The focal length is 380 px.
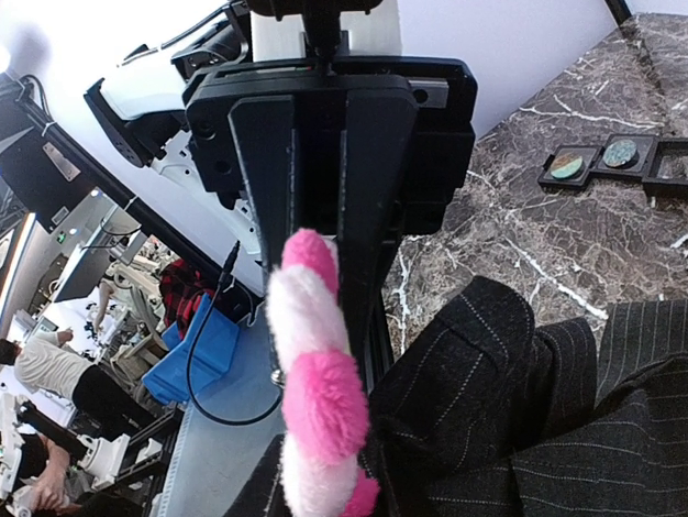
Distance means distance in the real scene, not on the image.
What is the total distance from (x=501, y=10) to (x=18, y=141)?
1.03 m

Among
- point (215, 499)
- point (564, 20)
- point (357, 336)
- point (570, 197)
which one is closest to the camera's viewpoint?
point (357, 336)

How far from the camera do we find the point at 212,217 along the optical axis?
0.73 metres

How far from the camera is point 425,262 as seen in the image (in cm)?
49.8

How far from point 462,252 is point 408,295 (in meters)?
0.09

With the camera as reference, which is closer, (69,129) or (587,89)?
(587,89)

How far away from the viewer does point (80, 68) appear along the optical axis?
0.54 metres

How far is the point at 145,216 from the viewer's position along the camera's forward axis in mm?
695

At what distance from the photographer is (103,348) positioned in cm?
287.0

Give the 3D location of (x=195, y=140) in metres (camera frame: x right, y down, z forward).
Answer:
(-0.052, -0.041, 0.120)

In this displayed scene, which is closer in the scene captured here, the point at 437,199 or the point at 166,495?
the point at 437,199

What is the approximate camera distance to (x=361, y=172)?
0.310 feet

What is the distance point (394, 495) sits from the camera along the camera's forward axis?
0.06 metres

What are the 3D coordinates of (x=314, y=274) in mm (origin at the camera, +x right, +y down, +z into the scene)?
(-5, 3, 67)

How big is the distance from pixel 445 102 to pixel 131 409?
2.72 meters

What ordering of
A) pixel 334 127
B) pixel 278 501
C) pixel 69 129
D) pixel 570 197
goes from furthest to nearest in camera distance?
pixel 69 129, pixel 570 197, pixel 334 127, pixel 278 501

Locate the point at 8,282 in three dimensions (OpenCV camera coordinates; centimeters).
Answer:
(-434.5, 30.9, 351.2)

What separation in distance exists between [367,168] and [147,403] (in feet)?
9.48

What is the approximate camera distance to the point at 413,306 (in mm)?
455

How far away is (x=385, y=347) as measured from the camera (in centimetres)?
44.5

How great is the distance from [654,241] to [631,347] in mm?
110

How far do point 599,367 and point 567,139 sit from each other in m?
0.33

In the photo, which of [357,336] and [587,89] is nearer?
[357,336]
